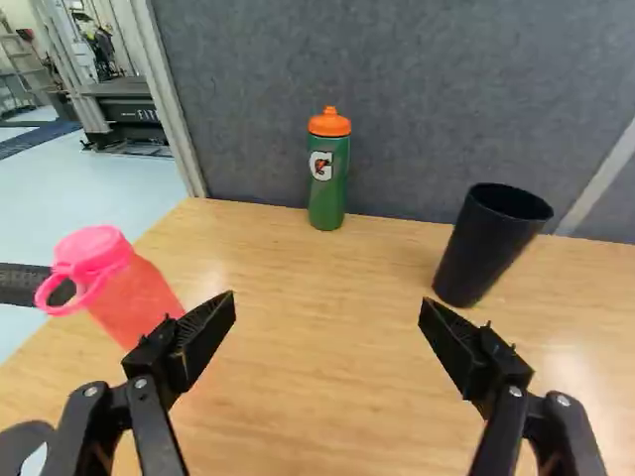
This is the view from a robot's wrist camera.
- What's the depth of the green bottle at 328,178 in this frame? I need it in m. A rough figure will do.
- Looks like 0.42 meters.
- the black cup at 486,244 or the point at 132,134 nearer to camera
- The black cup at 486,244 is in front.
- Which lies at a shorter distance from the camera: the point at 480,84 or the point at 341,379?
- The point at 341,379 sits closer.
- If you measured from the camera, how much farther would the point at 433,160 be than the point at 431,14? I need it in m. A rough figure will do.
- My estimate is 0.13 meters.
- distance from the green bottle at 328,178 to the black cup at 486,244? I need it in m. A rough figure will do.
- Estimated: 0.26 meters.
- Could you estimate how far the point at 265,150 is from the camera? I need it in m. A rough figure will do.
- The depth is 0.51 meters.
- how far is it the point at 431,14 to the point at 341,379
I need it in m. A rough figure will do.
- Approximately 0.52 meters.
